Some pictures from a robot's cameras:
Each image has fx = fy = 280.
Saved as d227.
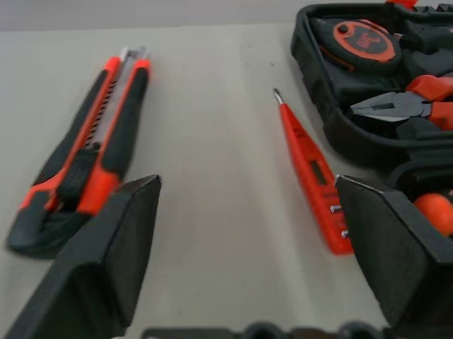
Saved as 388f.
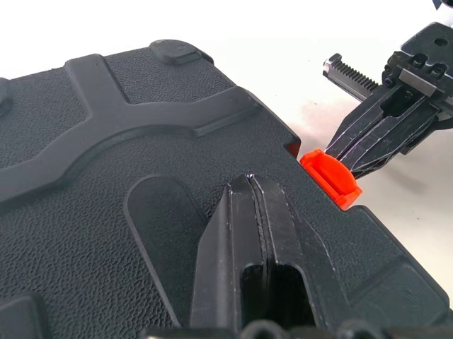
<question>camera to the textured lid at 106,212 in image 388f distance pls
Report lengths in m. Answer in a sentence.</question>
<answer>Relative to the camera, the textured lid at 106,212 in image 388f sits at a depth of 0.098 metres.</answer>
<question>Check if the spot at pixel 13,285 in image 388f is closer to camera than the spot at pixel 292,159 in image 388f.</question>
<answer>Yes</answer>
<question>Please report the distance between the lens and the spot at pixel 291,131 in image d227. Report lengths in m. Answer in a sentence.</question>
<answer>The spot at pixel 291,131 in image d227 appears at a camera distance of 0.179 metres.</answer>
